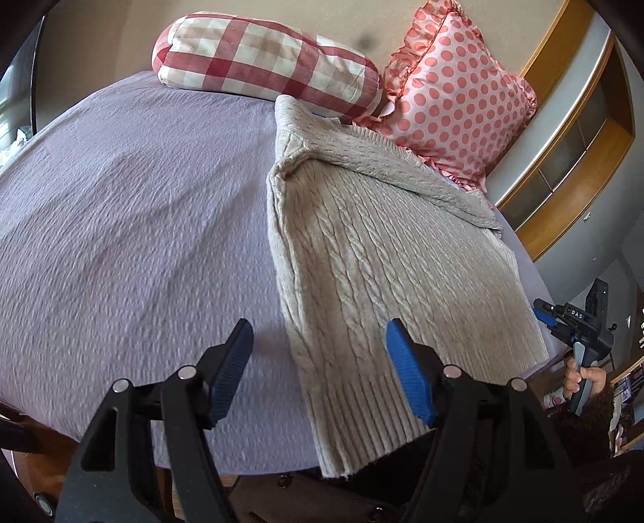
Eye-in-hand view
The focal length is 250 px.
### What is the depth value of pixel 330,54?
32.9 cm.

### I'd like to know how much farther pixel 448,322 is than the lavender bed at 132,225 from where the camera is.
7.0 cm.

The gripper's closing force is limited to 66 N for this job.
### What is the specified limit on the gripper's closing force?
66 N

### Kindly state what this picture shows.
The picture shows a black gripper with blue pads in front of a bed on which a cream knitted blanket and two patterned pillows rest.

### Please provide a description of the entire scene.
The wide-angle view looks down on a bed with a lavender cover, on which a cream cable-knit blanket is spread. A red-and-white checked bolster and a pink polka-dotted cushion with ruffled edges lie at the far end. Two black gripper fingers with blue pads extend from the bottom of the view, and at the right a hand holds another black device with a blue tip.

